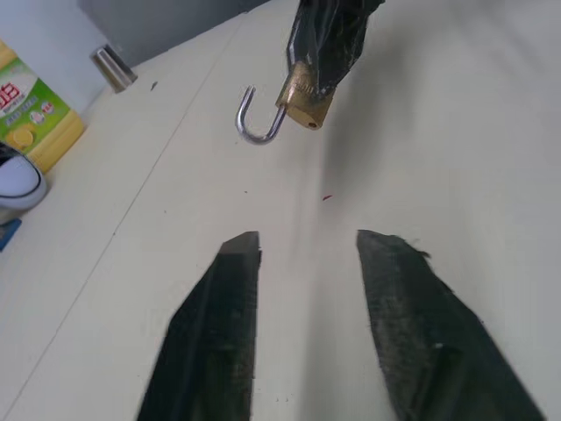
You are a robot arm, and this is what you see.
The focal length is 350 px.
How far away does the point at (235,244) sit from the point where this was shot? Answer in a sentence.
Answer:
Looking through the camera, the point at (235,244) is about 93 mm away.
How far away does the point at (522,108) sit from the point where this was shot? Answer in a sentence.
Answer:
Looking through the camera, the point at (522,108) is about 189 mm away.
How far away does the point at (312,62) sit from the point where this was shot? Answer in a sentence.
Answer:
Looking through the camera, the point at (312,62) is about 145 mm away.
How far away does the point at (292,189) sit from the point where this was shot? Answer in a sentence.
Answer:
Looking through the camera, the point at (292,189) is about 241 mm away.
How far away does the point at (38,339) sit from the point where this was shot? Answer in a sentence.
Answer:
Looking through the camera, the point at (38,339) is about 269 mm away.
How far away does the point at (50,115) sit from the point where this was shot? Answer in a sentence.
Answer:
Looking through the camera, the point at (50,115) is about 526 mm away.
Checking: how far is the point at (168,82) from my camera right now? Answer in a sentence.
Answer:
Measured from the camera, the point at (168,82) is 529 mm away.
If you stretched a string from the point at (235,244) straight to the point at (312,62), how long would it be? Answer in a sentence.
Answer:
A string stretched from the point at (235,244) to the point at (312,62) would measure 92 mm.
